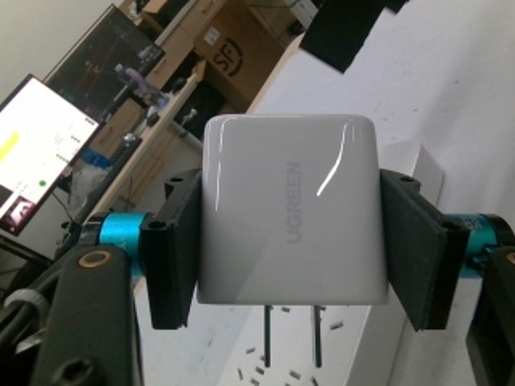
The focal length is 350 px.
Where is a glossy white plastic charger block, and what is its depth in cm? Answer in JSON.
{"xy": [293, 253], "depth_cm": 7.3}
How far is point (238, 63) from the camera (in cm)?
259.5
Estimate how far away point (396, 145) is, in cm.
21.7
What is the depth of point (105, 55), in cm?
169.5
